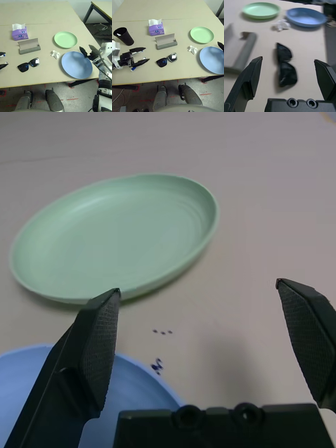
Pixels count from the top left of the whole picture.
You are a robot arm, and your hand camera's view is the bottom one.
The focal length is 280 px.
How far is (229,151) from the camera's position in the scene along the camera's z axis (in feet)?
1.264

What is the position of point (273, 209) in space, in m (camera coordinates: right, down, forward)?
(0.110, -0.073, 0.283)

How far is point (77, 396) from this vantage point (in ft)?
0.280

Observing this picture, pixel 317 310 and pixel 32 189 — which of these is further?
pixel 32 189

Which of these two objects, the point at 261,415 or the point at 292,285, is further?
the point at 292,285

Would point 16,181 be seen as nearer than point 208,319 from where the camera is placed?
No

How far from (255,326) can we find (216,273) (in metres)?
0.061

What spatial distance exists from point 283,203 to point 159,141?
0.862 ft

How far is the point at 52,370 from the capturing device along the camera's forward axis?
8.0 cm

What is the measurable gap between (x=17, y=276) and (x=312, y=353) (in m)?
0.229

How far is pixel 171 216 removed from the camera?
0.286 meters

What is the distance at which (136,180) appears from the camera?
12.78 inches

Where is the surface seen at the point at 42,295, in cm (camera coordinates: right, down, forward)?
(-9.8, 1.2, 22.0)

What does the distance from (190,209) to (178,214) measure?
0.044 feet

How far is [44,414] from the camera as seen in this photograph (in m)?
0.071

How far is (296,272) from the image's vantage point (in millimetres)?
221

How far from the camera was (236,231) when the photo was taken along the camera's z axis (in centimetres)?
26.8
